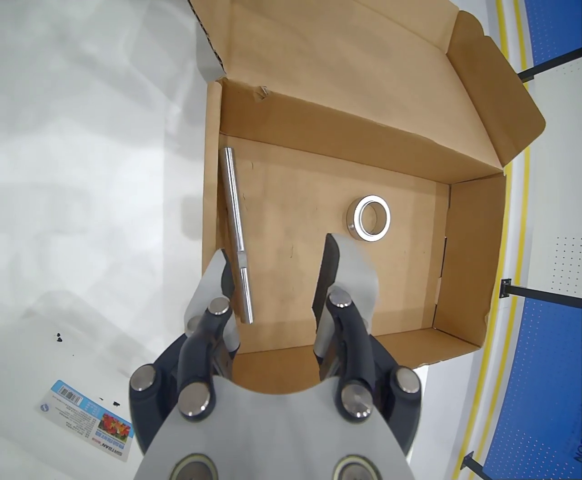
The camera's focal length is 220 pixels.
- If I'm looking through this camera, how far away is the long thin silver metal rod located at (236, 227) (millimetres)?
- 190 millimetres
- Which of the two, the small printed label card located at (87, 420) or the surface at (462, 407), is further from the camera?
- the surface at (462, 407)
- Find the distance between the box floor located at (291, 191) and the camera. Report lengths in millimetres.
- 219 millimetres
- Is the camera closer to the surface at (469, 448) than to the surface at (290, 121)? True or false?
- false
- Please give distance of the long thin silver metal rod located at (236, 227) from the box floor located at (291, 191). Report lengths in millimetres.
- 68 millimetres
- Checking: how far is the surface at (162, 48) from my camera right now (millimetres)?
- 182 millimetres
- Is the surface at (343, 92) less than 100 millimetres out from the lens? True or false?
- false
